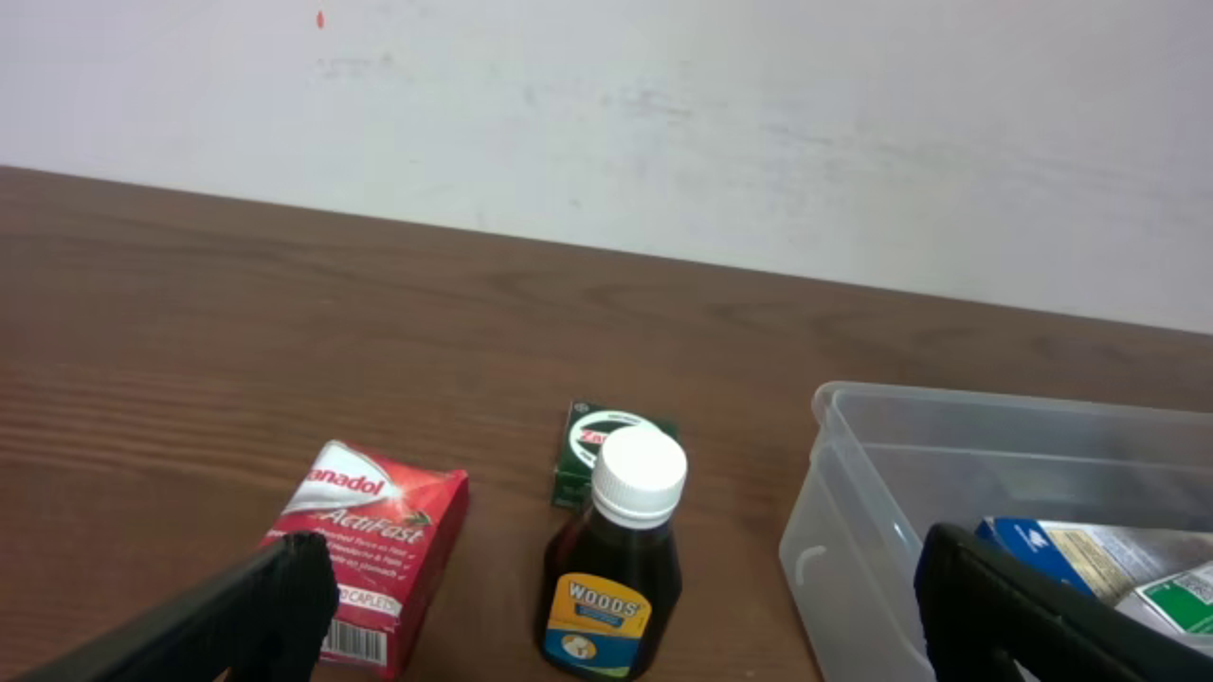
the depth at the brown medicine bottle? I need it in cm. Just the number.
21.4
